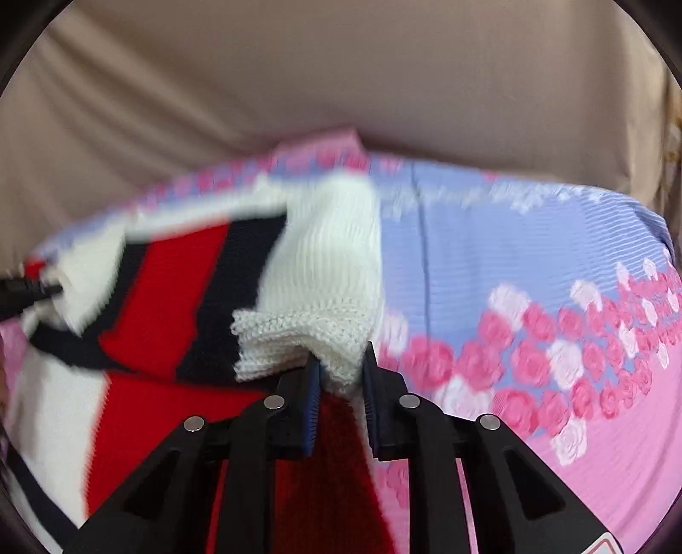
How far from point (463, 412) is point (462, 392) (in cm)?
1.3

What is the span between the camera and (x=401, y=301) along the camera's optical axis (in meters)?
0.182

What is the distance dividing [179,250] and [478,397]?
0.282 m

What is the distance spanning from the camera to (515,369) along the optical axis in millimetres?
141

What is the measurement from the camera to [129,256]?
22.2 cm

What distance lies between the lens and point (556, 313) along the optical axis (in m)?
0.158

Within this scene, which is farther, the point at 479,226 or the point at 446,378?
the point at 479,226

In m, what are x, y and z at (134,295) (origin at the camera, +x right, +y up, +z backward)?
(-0.204, -0.013, -0.192)

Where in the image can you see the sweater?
(328,264)

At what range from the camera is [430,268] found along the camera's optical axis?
0.638 feet

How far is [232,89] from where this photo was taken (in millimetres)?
232

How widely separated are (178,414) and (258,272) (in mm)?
121

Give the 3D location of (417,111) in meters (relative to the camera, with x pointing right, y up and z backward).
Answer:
(0.084, 0.199, -0.249)

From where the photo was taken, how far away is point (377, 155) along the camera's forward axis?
0.322 m

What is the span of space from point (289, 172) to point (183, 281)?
0.647ft

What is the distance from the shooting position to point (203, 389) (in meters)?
0.143

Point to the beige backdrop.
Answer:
(341, 77)

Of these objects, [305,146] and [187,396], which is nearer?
[187,396]

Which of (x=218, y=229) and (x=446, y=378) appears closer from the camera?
(x=446, y=378)
